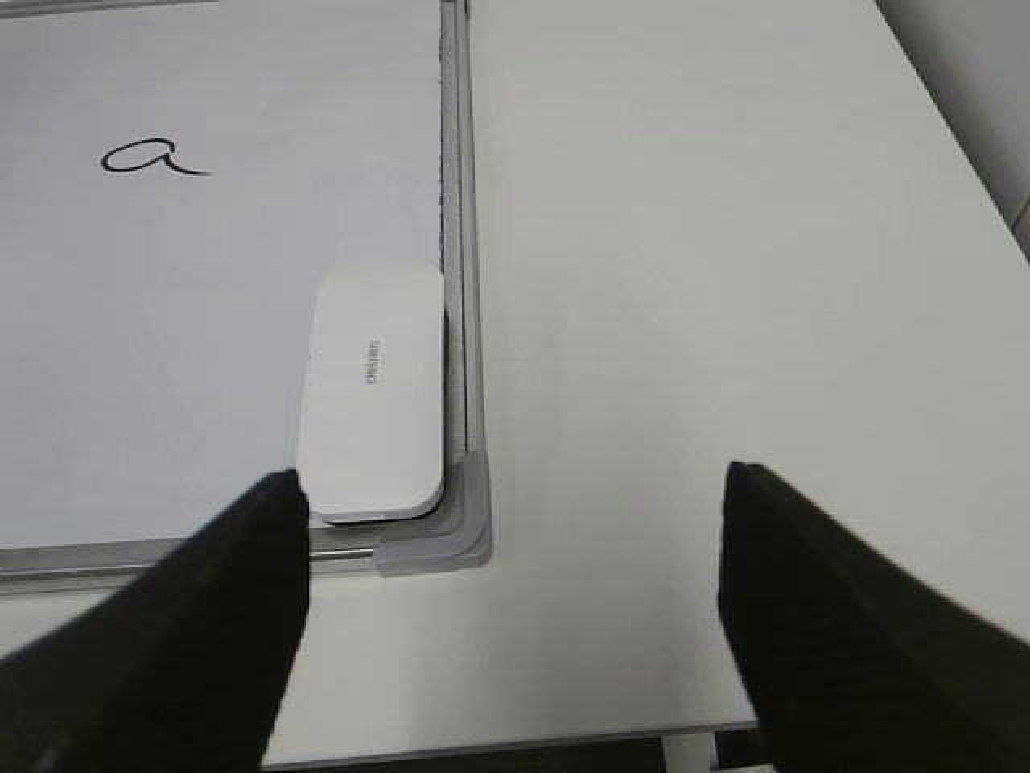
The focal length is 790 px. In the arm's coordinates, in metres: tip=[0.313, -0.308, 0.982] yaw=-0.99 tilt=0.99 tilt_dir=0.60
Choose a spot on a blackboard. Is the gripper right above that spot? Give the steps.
Blackboard: at (462, 242)
Going straight down, the gripper lands at: (518, 723)
Offset right in the picture ≈ -0.027 m
Offset up in the picture ≈ 0.241 m
Picture right, in the arm's axes = (cos(yaw), sin(yaw)) = (cos(-0.99), sin(-0.99)) = (0.549, -0.836)
Picture up, in the arm's axes = (-sin(yaw), cos(yaw)) = (0.836, 0.549)
Move = offset right × picture right + offset up × picture up = -0.027 × (0.549, -0.836) + 0.241 × (0.836, 0.549) = (0.187, 0.155) m
New position = tip + move = (0.313, -0.308) + (0.187, 0.155) = (0.500, -0.153) m
Distance to move = √(0.187² + 0.155²) = 0.243 m
Lined up (within 0.02 m)? 0.243 ≥ 0.02, so no
